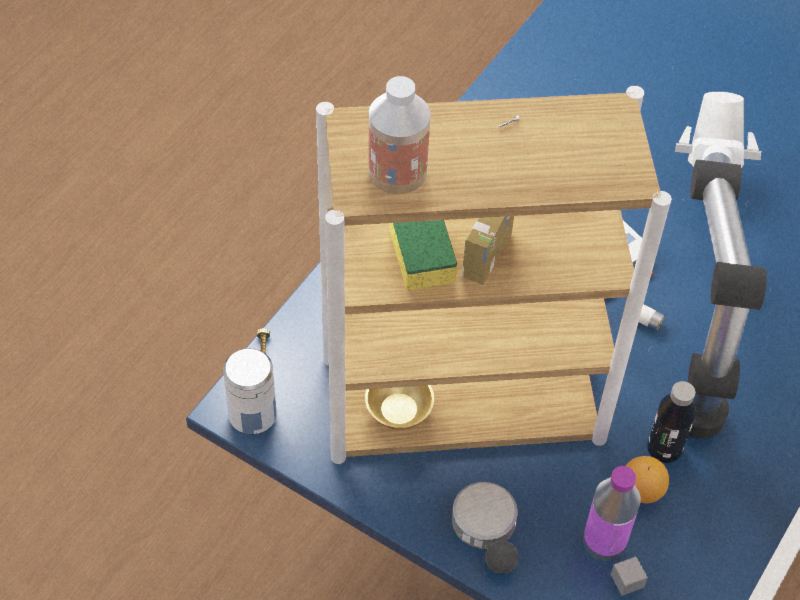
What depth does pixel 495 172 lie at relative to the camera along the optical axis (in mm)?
1679

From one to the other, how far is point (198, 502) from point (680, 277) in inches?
39.74

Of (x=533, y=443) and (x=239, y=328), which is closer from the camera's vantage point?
(x=533, y=443)

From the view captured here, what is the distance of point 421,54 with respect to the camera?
342.2 cm

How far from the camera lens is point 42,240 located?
10.125 feet

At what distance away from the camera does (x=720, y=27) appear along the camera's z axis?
256.5 centimetres

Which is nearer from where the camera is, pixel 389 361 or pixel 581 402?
pixel 389 361

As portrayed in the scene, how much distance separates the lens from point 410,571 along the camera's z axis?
8.787 feet

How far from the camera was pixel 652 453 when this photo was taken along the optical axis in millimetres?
2068

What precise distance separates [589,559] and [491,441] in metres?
0.209

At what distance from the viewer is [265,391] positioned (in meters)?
2.002

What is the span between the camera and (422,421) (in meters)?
2.049

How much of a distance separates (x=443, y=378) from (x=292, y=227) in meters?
1.257

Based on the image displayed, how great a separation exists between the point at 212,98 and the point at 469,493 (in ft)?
5.206

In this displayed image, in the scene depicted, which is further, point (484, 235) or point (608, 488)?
point (608, 488)

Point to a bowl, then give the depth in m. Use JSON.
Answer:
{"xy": [400, 405], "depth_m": 2.088}

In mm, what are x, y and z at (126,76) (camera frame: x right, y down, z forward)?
(-607, -496, 3359)

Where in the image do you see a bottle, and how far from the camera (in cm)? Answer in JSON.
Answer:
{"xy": [612, 515], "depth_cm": 188.2}

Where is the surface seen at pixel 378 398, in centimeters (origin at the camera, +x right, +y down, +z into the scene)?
(-3.0, 13.6, 208.7)
